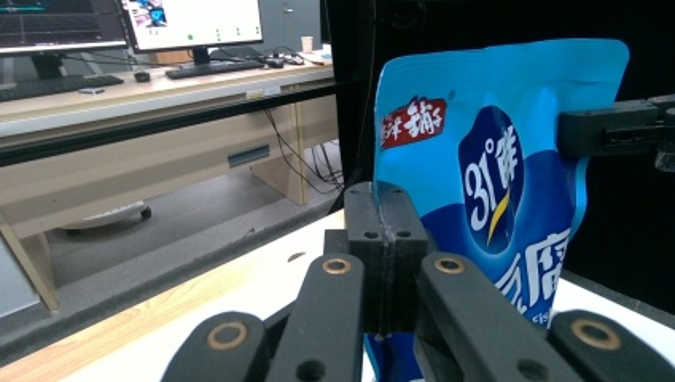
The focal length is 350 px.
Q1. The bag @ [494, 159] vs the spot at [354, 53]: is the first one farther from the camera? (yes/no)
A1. No.

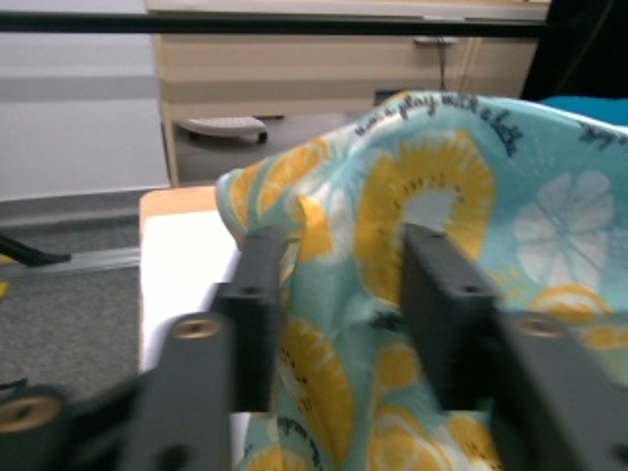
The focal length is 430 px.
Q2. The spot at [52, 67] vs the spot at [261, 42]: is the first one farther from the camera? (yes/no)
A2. No.

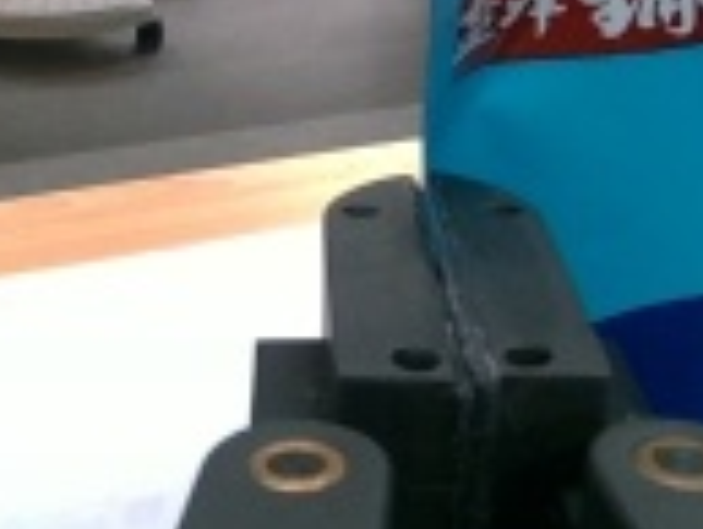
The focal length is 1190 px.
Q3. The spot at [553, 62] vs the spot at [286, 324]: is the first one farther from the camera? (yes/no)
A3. No.

